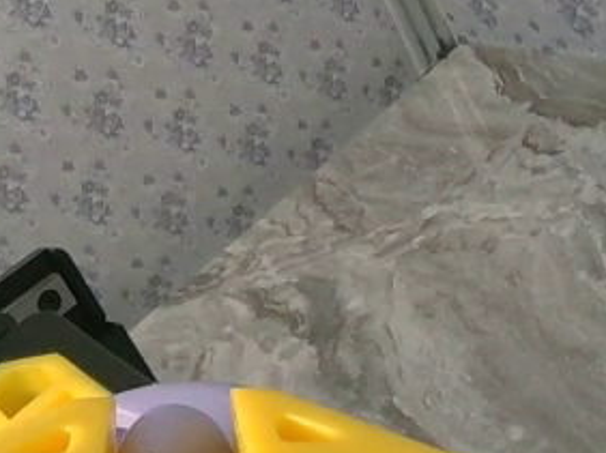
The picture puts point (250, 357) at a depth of 0.689 meters.
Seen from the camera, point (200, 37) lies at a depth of 0.821 meters.
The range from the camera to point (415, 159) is 0.793 meters.
